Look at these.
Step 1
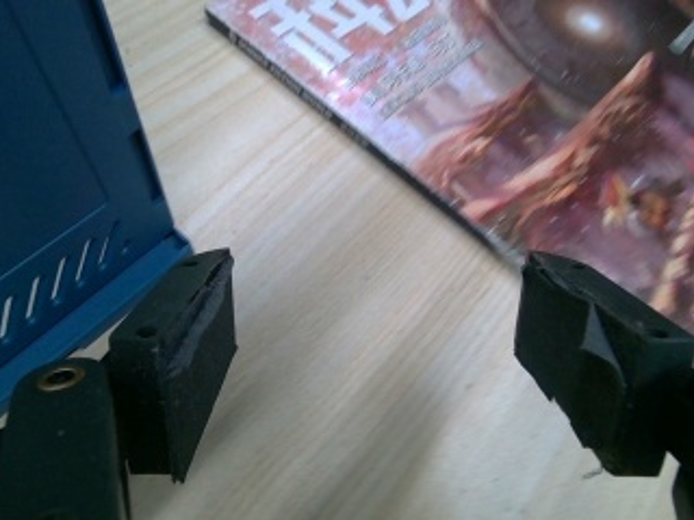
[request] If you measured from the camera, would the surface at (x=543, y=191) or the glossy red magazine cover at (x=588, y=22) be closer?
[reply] the surface at (x=543, y=191)
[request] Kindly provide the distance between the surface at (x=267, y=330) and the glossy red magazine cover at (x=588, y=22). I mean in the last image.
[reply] 18.4 cm
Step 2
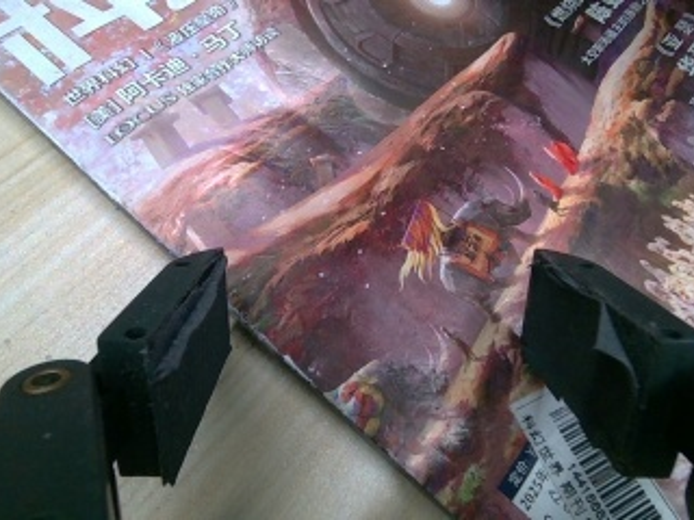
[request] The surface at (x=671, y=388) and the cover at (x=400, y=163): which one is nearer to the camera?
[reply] the surface at (x=671, y=388)
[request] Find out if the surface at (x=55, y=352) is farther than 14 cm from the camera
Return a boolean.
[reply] false
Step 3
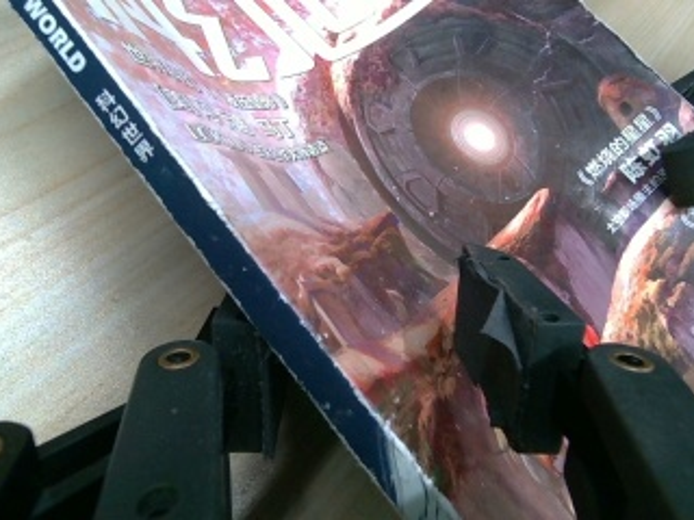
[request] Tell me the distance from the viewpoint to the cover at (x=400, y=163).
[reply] 12.3 cm
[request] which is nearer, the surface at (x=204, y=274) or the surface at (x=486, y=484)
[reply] the surface at (x=486, y=484)
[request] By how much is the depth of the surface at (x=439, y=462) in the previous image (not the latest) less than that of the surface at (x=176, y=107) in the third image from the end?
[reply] 6.5 cm
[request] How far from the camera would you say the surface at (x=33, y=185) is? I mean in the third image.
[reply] 10.4 cm
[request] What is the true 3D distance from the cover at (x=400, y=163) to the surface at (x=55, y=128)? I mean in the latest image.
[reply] 8.6 cm
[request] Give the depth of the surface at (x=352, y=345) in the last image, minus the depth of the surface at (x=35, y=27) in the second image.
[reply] -4.8 cm
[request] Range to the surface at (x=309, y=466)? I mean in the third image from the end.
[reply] 11.1 cm
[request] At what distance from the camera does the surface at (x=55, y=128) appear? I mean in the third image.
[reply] 11.3 cm
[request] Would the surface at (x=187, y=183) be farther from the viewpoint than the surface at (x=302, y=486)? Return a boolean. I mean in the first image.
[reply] true
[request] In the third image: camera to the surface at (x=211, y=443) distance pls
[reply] 5.3 cm
